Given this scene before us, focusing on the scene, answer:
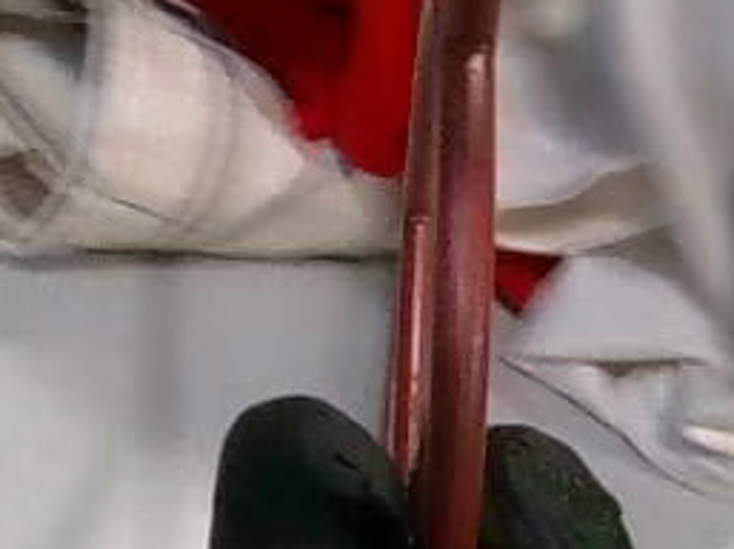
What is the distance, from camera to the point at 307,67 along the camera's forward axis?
9.34 inches

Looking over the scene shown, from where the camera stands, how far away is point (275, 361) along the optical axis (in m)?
0.238

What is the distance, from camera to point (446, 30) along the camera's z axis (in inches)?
3.32

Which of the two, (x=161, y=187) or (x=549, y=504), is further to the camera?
(x=161, y=187)

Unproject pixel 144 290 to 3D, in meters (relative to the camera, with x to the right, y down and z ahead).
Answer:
(-0.046, 0.004, 0.239)

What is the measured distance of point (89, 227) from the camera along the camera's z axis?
0.221 metres

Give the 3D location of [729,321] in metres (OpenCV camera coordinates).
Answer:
(0.073, 0.010, 0.239)

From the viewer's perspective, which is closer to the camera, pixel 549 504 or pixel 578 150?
pixel 549 504

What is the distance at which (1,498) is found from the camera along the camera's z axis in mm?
193

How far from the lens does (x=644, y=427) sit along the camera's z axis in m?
0.260

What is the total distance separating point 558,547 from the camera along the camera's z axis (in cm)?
7.4

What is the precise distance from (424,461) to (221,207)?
0.526 ft

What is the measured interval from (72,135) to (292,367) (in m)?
0.063

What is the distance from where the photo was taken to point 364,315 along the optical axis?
25.6 cm

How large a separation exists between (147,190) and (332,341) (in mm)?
54

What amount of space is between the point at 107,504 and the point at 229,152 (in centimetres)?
7.2

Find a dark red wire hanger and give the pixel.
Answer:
(444, 261)
